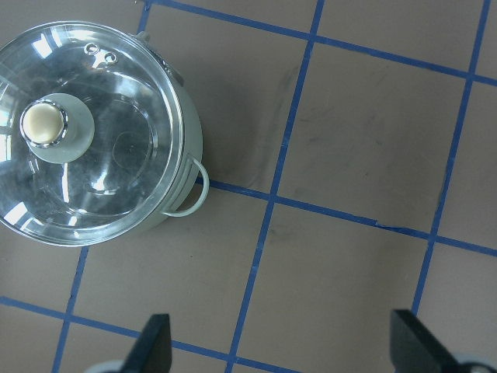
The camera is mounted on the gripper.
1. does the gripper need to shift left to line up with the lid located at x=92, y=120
Yes
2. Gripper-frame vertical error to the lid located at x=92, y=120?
106 mm up
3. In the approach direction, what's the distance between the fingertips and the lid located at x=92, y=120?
~212 mm
